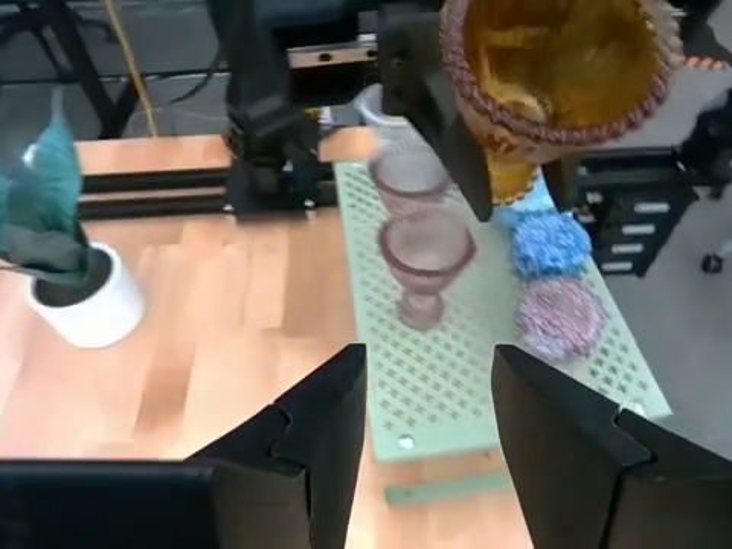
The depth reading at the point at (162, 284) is 61.1 centimetres.
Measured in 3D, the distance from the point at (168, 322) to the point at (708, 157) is 72.4 centimetres.
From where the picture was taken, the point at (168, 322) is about 57.5 centimetres away.
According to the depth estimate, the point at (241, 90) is 53.3 centimetres from the camera.
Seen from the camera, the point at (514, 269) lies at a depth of 42.3 centimetres.
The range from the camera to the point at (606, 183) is 67.3 centimetres.
